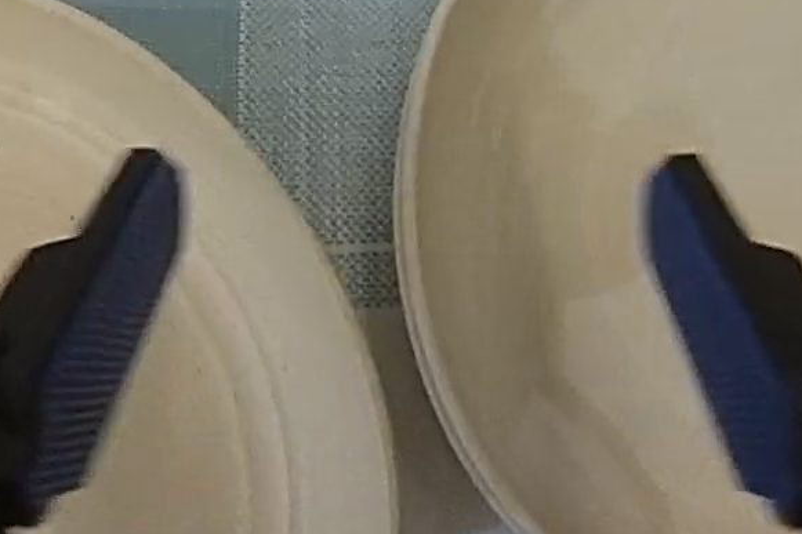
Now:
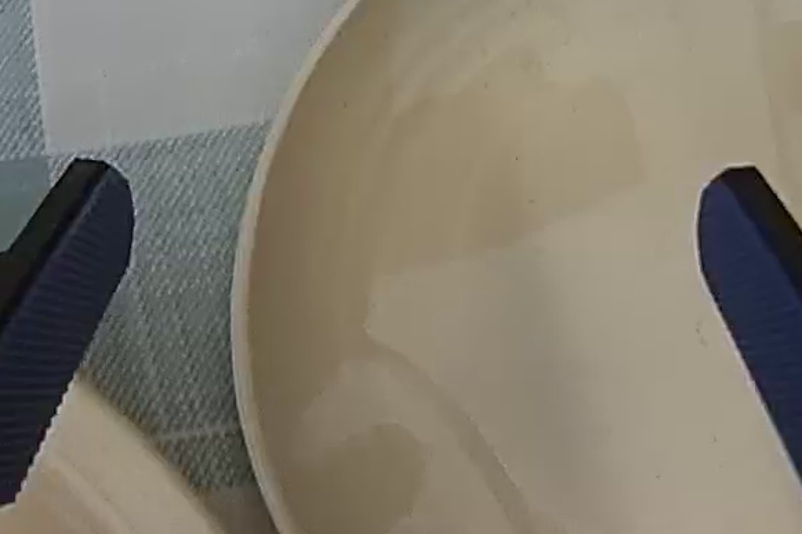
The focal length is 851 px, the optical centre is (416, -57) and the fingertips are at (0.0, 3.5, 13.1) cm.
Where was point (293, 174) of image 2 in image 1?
[463, 32]
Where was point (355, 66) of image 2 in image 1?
out of view
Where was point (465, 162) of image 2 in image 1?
[626, 44]
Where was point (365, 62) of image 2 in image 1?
out of view
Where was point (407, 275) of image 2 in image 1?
[560, 142]
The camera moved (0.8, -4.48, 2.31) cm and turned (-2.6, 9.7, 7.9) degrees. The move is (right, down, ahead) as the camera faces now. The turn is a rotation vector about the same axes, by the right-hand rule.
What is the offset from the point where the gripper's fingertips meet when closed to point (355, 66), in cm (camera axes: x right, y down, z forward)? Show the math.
In image 1: out of view, so can't triangulate
Depth ≈ 18.8 cm
Right of the camera = (x - centre x) * depth / focal length = (355 - 416) * 18.8 / 851 = -1.3 cm
Down from the camera = (y - centre y) * depth / focal length = (66 - (-57)) * 18.8 / 851 = 2.7 cm
Offset = (right, down, depth) - fingertips = (-1.3, 2.7, 18.8) - (0.0, 3.5, 13.1) = (-1.3, -0.8, 5.7) cm
Is that point where the fingertips would close? no
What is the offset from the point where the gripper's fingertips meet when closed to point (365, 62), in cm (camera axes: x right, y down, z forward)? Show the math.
In image 1: out of view, so can't triangulate
Depth ≈ 19.1 cm
Right of the camera = (x - centre x) * depth / focal length = (365 - 416) * 19.1 / 851 = -1.1 cm
Down from the camera = (y - centre y) * depth / focal length = (62 - (-57)) * 19.1 / 851 = 2.7 cm
Offset = (right, down, depth) - fingertips = (-1.1, 2.7, 19.1) - (0.0, 3.5, 13.1) = (-1.1, -0.8, 6.0) cm
Is that point where the fingertips would close? no
